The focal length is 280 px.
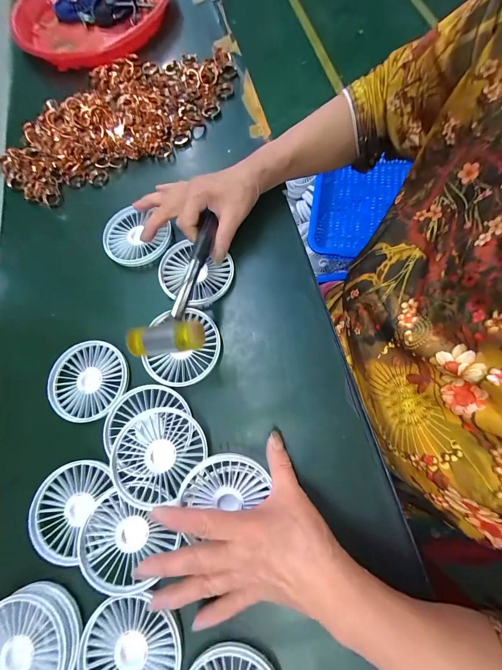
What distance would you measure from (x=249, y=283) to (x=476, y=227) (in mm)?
223

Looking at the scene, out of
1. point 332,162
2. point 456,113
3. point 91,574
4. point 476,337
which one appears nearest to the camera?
point 476,337

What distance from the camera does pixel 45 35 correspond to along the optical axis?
0.487m

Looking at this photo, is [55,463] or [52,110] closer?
[52,110]

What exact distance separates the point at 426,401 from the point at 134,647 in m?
0.325

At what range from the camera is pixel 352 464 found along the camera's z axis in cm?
27.8

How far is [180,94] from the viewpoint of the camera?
41.9 centimetres

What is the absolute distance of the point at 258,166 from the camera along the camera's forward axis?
12.23 inches

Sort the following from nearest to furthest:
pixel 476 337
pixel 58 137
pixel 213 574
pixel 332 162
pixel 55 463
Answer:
pixel 476 337 < pixel 213 574 < pixel 332 162 < pixel 58 137 < pixel 55 463

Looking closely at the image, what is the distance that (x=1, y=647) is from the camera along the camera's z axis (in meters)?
0.239

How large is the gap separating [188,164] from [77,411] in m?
0.374

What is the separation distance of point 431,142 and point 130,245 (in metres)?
0.323

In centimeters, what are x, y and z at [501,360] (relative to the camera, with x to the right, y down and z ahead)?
(13.9, 1.4, 15.2)

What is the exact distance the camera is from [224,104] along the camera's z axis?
1.350ft

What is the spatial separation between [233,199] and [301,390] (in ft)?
0.733

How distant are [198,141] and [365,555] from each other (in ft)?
1.776

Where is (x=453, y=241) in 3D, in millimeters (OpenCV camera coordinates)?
(133, -62, 181)

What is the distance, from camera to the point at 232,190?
0.301 metres

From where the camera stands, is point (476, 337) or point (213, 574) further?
point (213, 574)

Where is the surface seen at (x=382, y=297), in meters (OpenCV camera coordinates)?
(0.108, -0.031, 0.225)

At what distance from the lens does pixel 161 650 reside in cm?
23.9

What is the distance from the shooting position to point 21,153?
0.405 metres

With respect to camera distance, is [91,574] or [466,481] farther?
[91,574]
